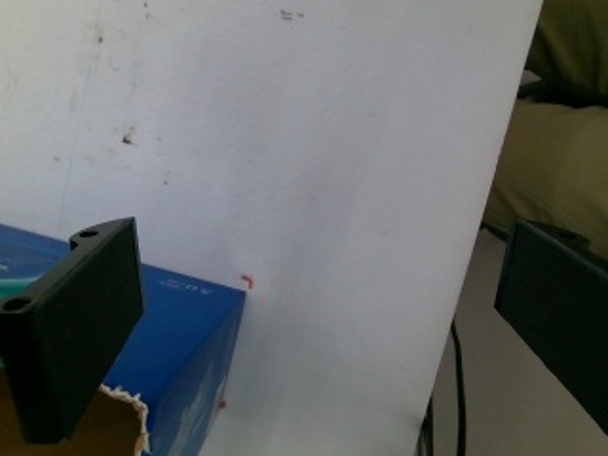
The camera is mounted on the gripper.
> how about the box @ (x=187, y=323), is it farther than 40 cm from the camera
No.
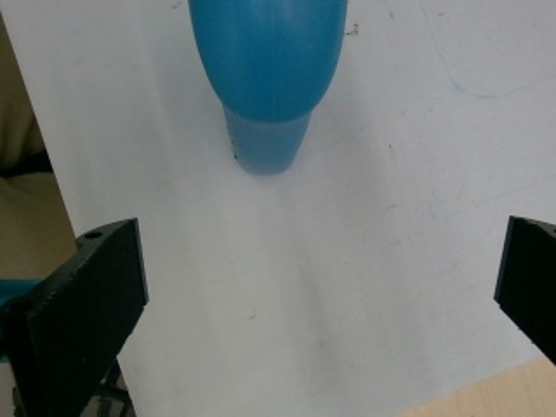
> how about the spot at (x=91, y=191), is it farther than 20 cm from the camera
Yes.
